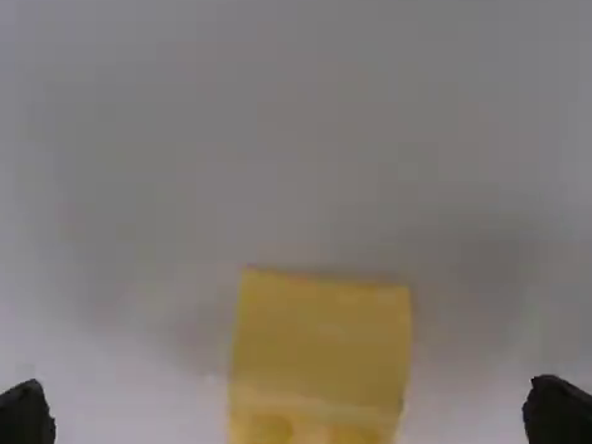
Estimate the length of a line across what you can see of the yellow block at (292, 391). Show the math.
True size ≈ 2.9 cm
Endpoints: (230, 384), (401, 405)
Size in the image = sqrt((401 - 230)^2 + (405 - 384)^2) = 172 px
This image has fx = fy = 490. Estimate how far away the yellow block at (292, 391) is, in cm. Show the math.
Distance from the camera = focal length * true size / size in the image = 490 * 2.9 / 172 = 8.3 cm
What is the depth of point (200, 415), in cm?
13.0
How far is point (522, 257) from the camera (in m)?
0.089
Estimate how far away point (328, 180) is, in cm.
8.3
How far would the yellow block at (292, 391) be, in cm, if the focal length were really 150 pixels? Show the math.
Distance from the camera = focal length * true size / size in the image = 150 * 2.9 / 172 = 2.5 cm
